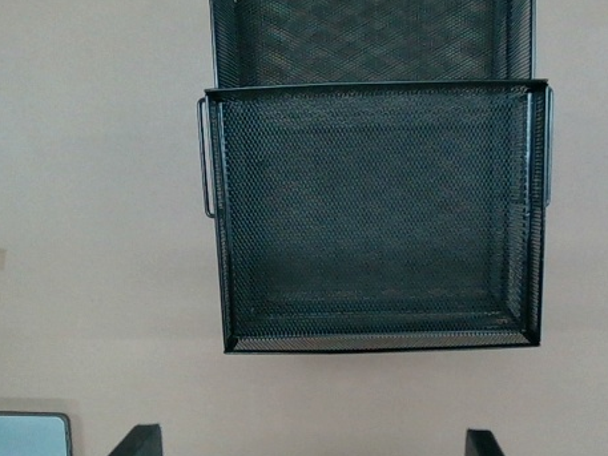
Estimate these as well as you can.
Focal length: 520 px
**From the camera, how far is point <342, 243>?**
53.3 centimeters

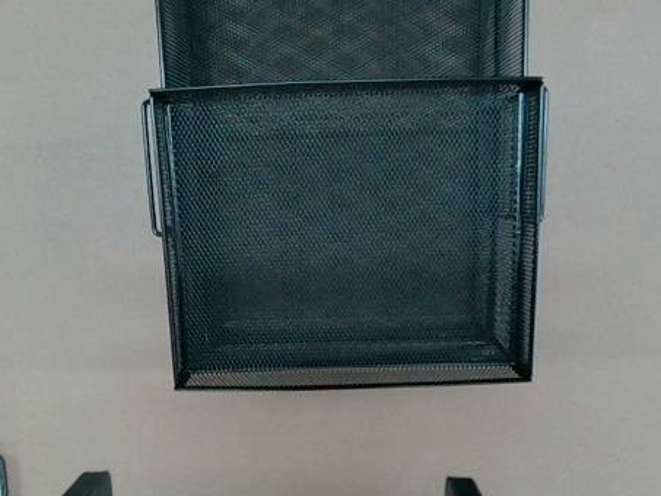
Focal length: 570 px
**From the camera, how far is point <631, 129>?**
51.7 centimeters

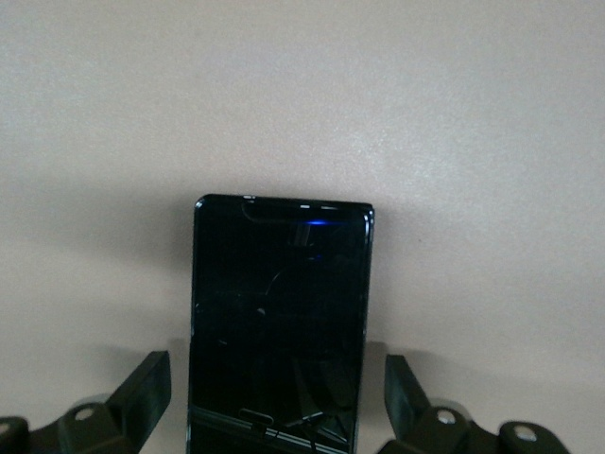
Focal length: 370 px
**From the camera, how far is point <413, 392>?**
11.9 centimeters

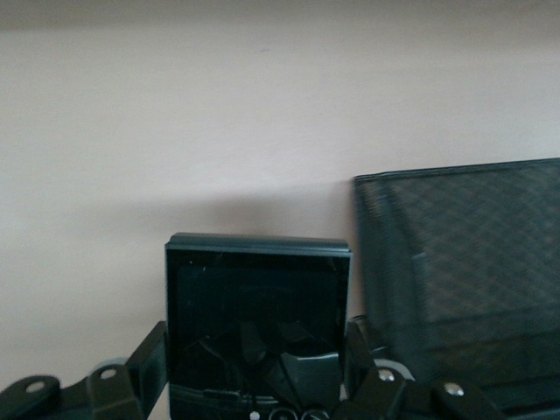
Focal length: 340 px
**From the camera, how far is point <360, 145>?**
32.4 centimeters

